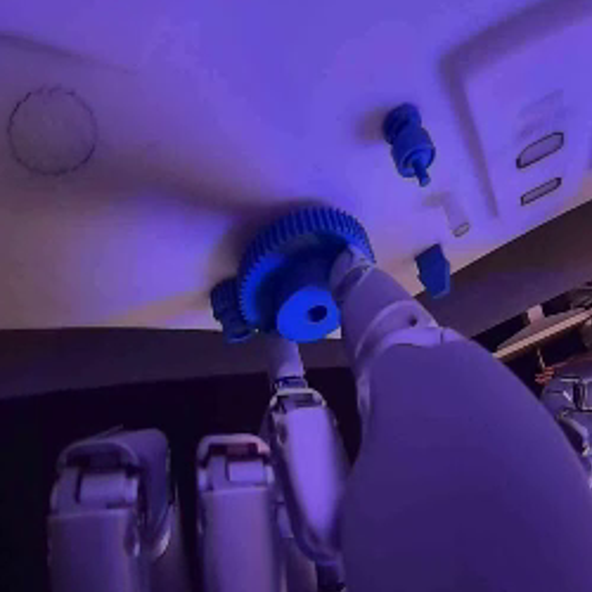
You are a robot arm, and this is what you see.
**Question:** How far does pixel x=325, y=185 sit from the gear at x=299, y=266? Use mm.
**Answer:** 27 mm

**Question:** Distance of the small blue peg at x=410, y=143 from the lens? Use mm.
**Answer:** 95 mm

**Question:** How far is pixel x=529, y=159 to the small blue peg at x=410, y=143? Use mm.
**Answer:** 68 mm

